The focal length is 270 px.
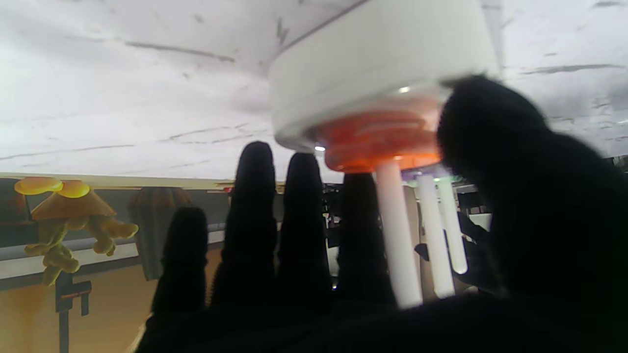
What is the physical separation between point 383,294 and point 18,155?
0.871 ft

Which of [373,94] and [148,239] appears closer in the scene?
[373,94]

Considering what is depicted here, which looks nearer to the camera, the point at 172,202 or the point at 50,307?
the point at 50,307

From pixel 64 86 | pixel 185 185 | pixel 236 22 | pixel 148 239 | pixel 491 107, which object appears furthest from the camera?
pixel 185 185

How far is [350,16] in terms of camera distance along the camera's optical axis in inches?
3.42

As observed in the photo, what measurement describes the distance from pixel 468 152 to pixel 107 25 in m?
0.116

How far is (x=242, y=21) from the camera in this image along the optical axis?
0.090 m

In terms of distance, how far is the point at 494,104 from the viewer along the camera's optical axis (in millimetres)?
67

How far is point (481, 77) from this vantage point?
0.252ft

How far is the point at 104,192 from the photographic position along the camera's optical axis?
1.629ft

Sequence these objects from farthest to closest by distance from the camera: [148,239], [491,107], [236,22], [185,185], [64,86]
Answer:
[185,185], [148,239], [64,86], [236,22], [491,107]

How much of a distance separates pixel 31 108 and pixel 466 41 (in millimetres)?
193

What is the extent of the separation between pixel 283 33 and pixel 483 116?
0.235 feet

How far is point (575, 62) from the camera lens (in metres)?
0.139

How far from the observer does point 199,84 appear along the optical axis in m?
0.126

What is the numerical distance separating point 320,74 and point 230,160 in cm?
19.2

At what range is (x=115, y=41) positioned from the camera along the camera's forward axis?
94 millimetres

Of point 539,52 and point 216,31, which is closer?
point 216,31

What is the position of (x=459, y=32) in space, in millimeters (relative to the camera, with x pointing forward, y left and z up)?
(76, -45, 42)

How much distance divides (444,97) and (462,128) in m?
0.020

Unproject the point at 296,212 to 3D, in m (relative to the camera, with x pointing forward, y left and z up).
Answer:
(0.114, 0.004, -0.015)

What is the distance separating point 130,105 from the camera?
0.457 feet

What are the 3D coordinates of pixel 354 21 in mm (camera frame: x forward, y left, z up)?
(86, -16, 50)
